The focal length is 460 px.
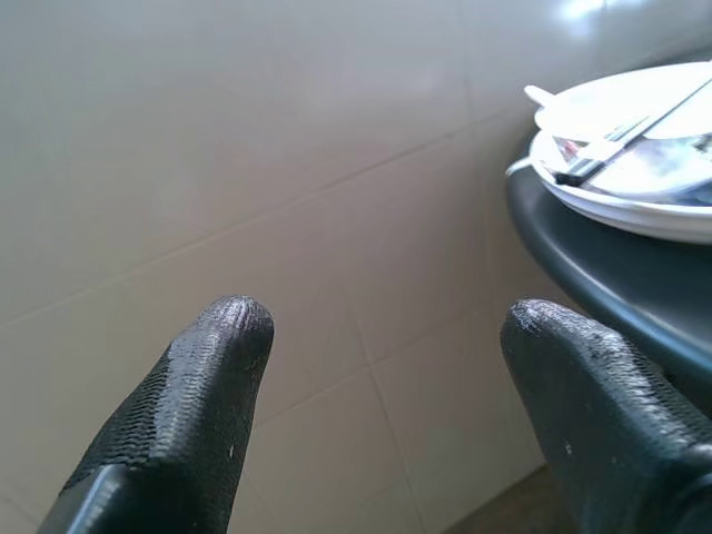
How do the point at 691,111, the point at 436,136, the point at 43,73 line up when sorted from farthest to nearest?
the point at 436,136 → the point at 43,73 → the point at 691,111

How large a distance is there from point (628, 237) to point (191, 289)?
0.364 meters

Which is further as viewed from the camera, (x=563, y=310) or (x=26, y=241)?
(x=26, y=241)

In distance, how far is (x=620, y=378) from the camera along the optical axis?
0.065m

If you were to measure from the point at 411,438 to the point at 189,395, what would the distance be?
668mm

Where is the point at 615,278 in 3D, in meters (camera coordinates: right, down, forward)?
(0.140, 0.007, 0.247)

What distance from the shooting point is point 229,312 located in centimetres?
9.2

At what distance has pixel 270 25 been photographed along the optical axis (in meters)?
0.373

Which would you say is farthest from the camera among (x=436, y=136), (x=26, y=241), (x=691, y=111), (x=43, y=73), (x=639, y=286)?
(x=436, y=136)

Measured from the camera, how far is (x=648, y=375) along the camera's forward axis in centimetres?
6.5

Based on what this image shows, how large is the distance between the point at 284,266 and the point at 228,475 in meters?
0.401

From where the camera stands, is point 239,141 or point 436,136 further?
point 436,136

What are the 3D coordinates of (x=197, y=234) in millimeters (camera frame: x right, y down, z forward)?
(-150, -29, 417)

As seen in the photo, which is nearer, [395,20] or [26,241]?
[26,241]

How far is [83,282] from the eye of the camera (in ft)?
1.292

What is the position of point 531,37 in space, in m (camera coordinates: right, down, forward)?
(0.182, -0.244, 0.480)

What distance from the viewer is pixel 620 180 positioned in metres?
0.276

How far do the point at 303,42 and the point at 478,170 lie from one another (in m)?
0.239

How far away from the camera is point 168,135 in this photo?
375mm

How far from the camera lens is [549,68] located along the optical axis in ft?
1.652

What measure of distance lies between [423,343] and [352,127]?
0.297m

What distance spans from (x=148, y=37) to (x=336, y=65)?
0.154 metres

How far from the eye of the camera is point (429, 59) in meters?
0.443
